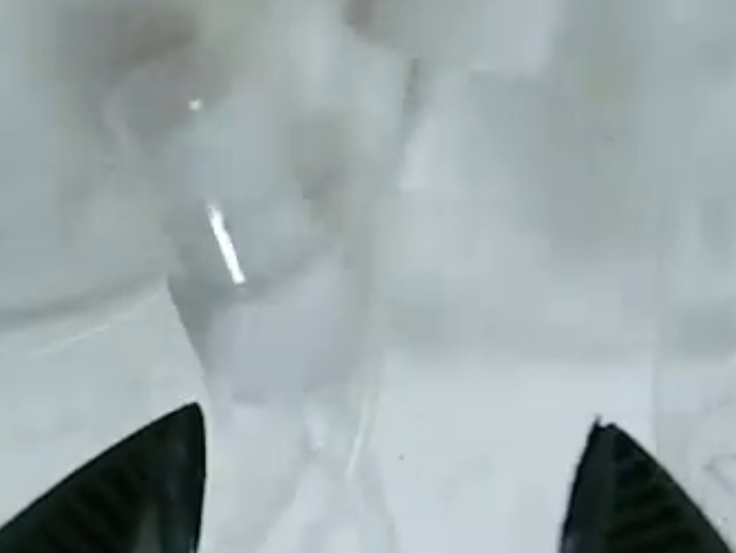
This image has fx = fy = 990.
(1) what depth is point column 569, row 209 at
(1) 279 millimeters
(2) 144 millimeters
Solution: (2) 144 millimeters
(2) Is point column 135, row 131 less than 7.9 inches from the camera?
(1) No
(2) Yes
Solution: (2) Yes
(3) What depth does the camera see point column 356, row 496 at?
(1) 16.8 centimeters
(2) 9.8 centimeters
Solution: (1) 16.8 centimeters
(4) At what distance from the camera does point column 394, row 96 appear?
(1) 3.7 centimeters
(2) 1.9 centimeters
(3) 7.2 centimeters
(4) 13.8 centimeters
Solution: (4) 13.8 centimeters
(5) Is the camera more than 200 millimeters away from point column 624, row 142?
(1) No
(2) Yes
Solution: (1) No
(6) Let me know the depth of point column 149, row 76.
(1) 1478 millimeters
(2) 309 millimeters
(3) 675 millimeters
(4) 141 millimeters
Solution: (4) 141 millimeters
